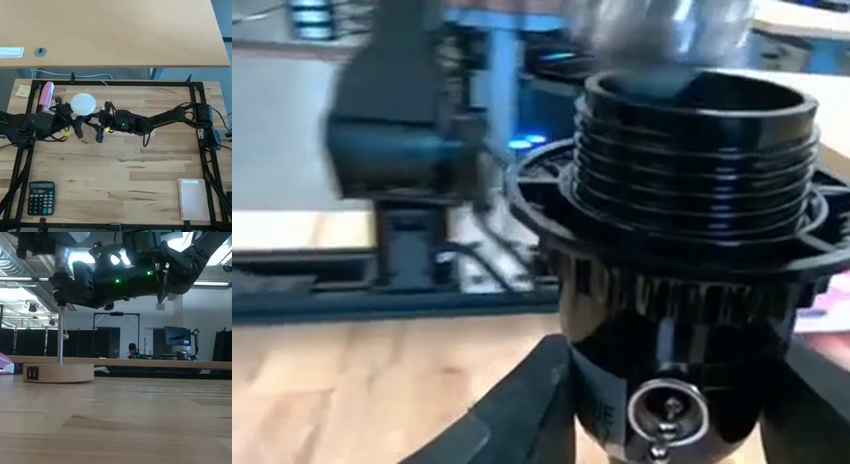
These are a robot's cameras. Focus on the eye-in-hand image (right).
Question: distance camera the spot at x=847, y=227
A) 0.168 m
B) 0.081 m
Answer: B)

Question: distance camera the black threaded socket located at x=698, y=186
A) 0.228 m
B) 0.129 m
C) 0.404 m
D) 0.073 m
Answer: D)

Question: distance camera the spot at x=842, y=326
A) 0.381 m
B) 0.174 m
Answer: A)

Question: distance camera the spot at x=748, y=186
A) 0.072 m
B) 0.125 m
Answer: A)

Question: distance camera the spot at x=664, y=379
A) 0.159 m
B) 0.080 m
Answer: B)

